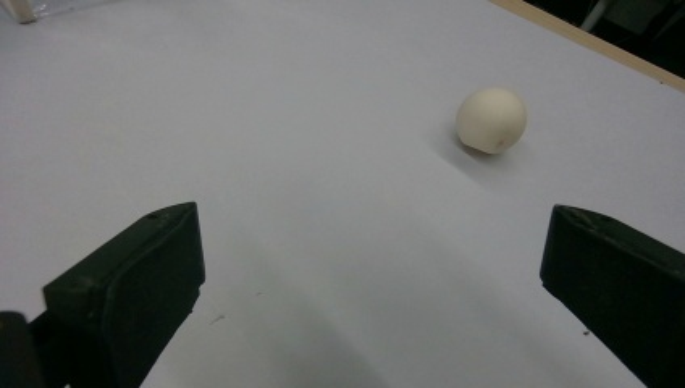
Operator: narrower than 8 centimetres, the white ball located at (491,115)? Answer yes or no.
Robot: Yes
